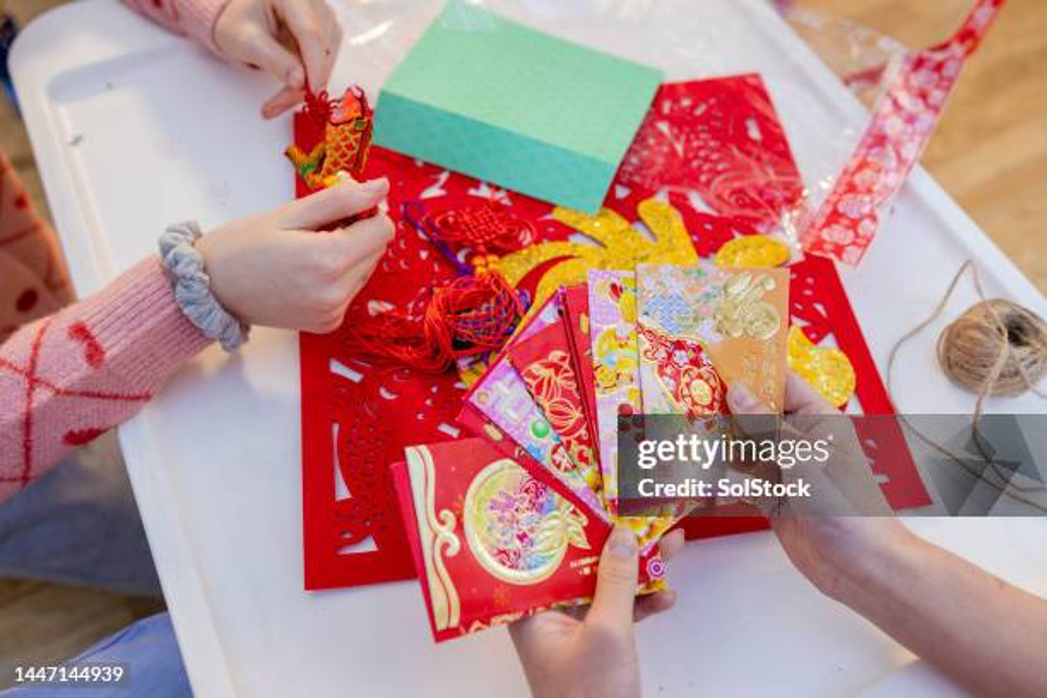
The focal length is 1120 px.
**What size is the red envelope at column 495, row 538 along its longest edge?**
About 15.1cm.

**To grasp the red envelope at column 495, row 538, what opening width is needed?**
About 10.3cm.

**How far into the scene is the red tassel at column 442, row 325, counting from the camera?**
About 67.7cm.

**How far from the camera would you say the small dragon toy at column 336, row 139 is?**
About 67.1cm.

